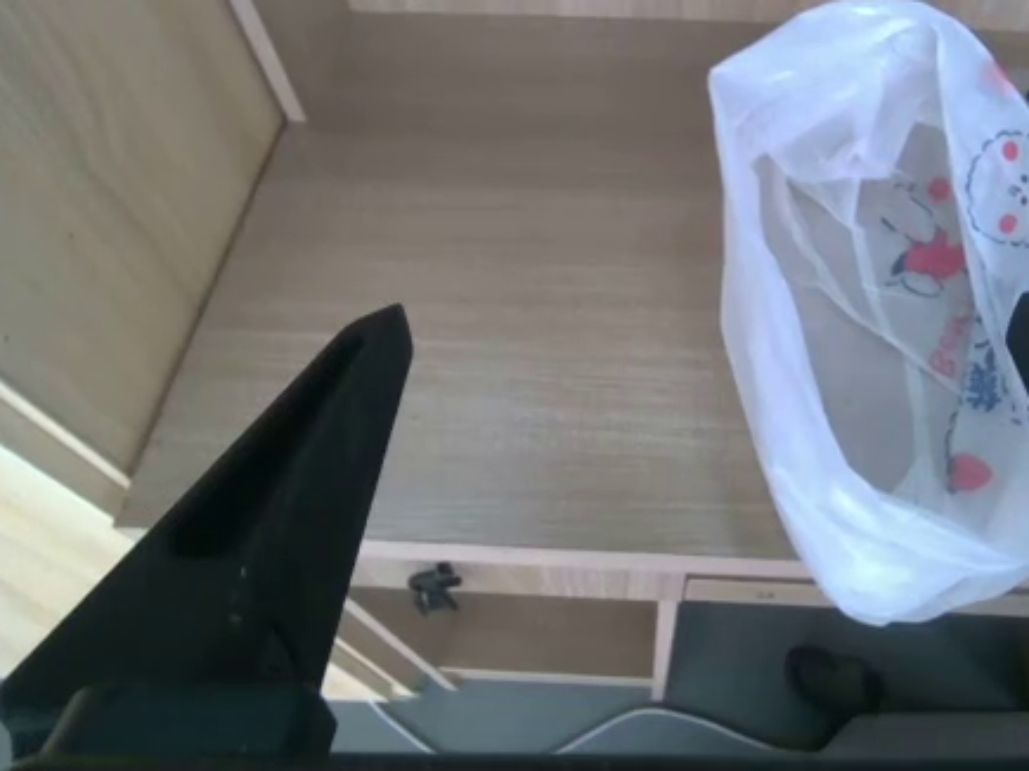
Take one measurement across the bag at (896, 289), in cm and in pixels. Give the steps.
True size ≈ 33.8 cm
Opposite edges: (882, 1), (913, 620)
Size in pixels = √((913 - 882)² + (620 - 1)²) = 620 px
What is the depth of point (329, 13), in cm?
60.6
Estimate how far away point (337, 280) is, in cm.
49.5
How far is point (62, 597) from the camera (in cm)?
58.5
